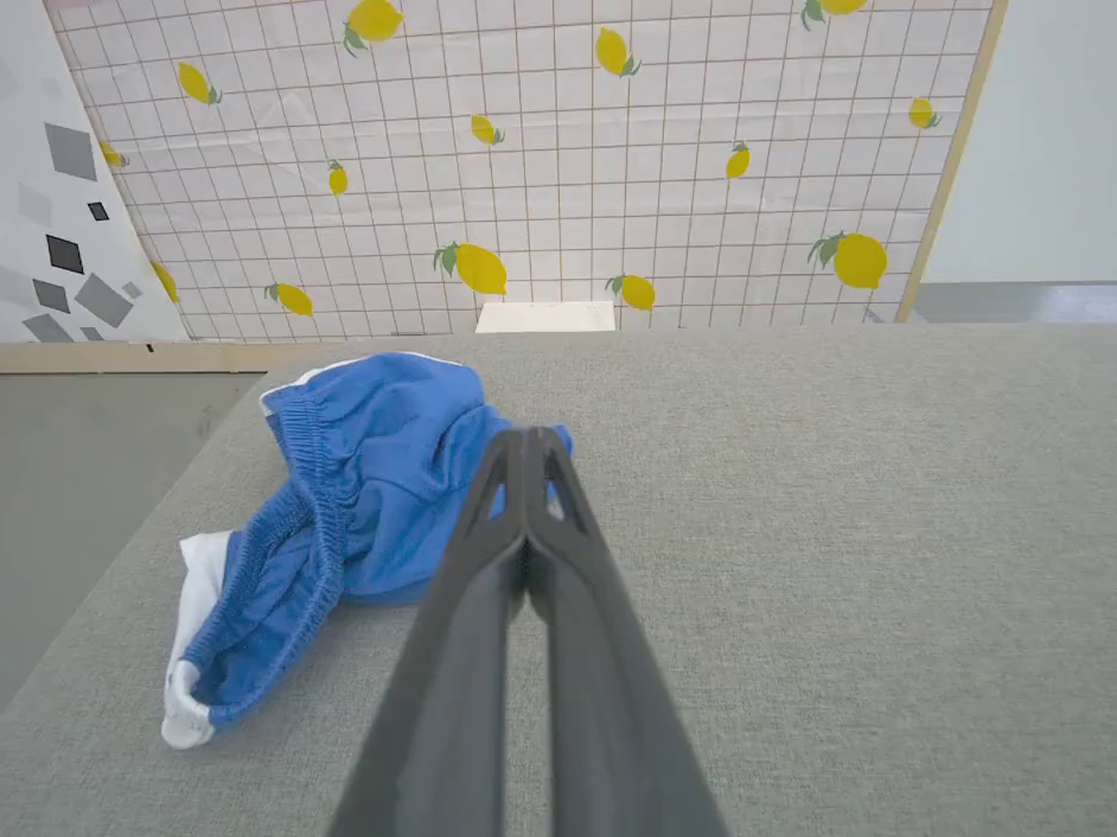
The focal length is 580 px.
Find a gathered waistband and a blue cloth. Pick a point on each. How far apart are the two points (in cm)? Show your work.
Gathered waistband: pixel (305, 522), depth ≈ 24.9 cm
Blue cloth: pixel (375, 474), depth ≈ 24.4 cm
Offset in the image plane ≈ 3.8 cm
Depth offset = 24.9 − 24.4 = 0.5 cm
Total distance = √(offset in the image plane² + depth offset²) = √(3.8² + 0.5²) = 3.8 cm
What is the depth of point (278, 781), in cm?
21.3
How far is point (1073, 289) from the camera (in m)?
1.027
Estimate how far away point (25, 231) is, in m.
0.992
